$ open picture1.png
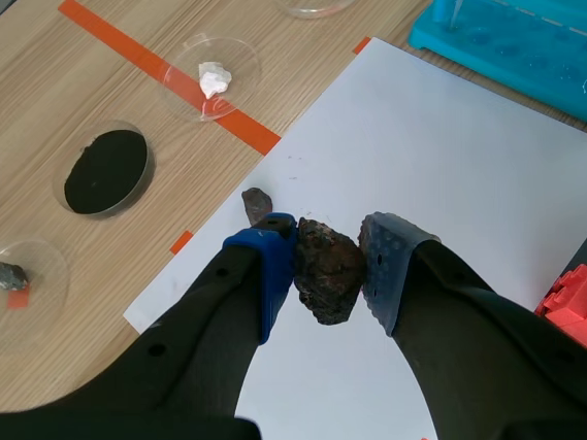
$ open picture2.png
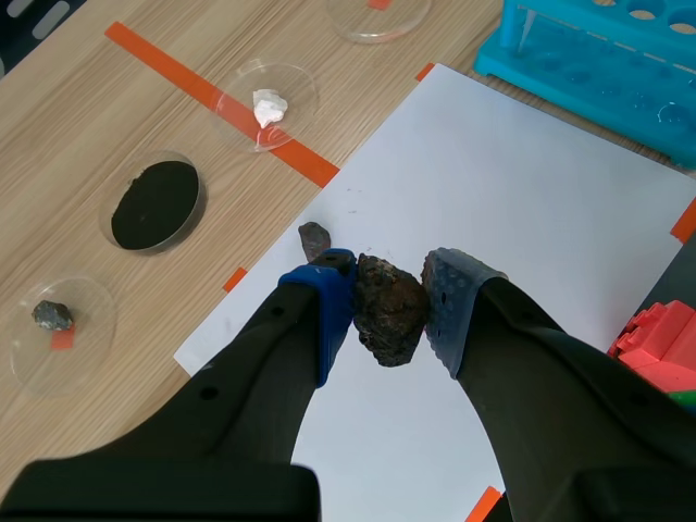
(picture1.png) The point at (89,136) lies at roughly 36.5 centimetres from the camera.
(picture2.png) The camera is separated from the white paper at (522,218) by 27.7 centimetres.
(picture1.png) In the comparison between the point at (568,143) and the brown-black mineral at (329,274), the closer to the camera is the brown-black mineral at (329,274).
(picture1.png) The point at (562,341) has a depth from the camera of 7.5 centimetres.
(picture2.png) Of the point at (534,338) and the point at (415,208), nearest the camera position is the point at (534,338).
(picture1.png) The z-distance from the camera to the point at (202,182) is 32.1 centimetres.
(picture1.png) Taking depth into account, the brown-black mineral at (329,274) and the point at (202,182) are 20.7 centimetres apart.
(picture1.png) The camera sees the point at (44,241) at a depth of 33.2 centimetres.
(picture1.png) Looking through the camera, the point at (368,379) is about 24.3 centimetres away.
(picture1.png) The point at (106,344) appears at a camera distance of 28.7 centimetres.
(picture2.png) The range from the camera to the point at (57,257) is 34.8 centimetres.
